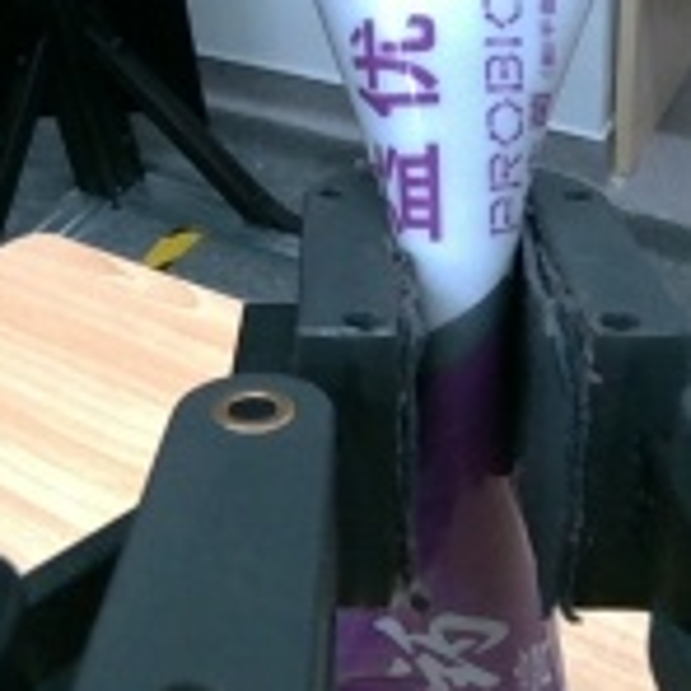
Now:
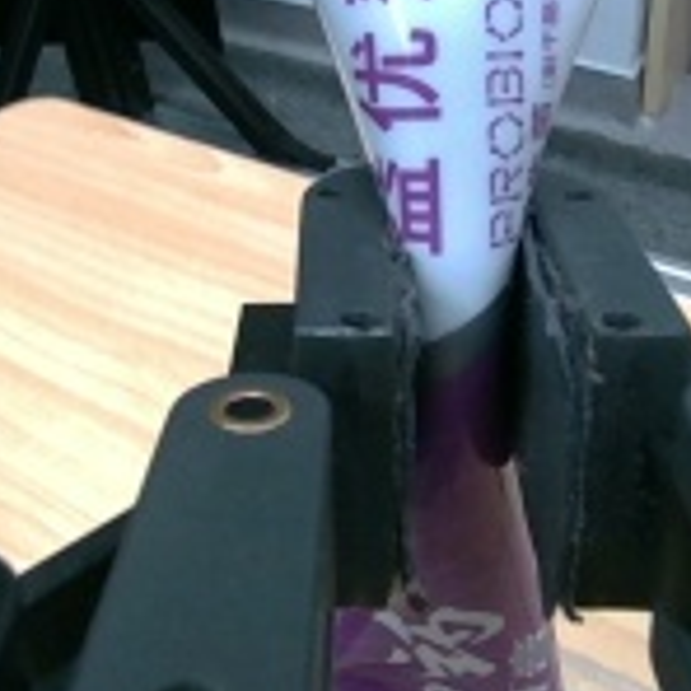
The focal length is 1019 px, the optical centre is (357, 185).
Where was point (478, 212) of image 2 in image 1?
moved
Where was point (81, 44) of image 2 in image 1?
[74, 121]
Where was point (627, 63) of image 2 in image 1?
[598, 126]
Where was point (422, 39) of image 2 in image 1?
moved
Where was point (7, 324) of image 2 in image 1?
[12, 458]
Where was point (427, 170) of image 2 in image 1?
moved
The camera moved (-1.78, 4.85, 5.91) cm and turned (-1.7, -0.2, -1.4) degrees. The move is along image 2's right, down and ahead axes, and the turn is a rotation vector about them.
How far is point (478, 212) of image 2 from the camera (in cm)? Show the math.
In image 1: it moved, so can't triangulate
Depth by eye ~ 8.6 cm
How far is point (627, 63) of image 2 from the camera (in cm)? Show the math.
In image 1: (598, 126)
Lens distortion: small
Without the rotation = (598, 126) rotated by (1.7, 0.2, 1.4) degrees = (604, 102)
Shift in y = 102 - 63 = 39 px
Pixels from centre = 102 - 185 = -83 px
Depth = (focal length * move down - pixels from centre * move ahead) / shift = (1019 * 4.85 - (-83) * 5.91) / 39 = (4942.15 - (-490.53)) / 39 = 5432.68 / 39 = 139.3 cm
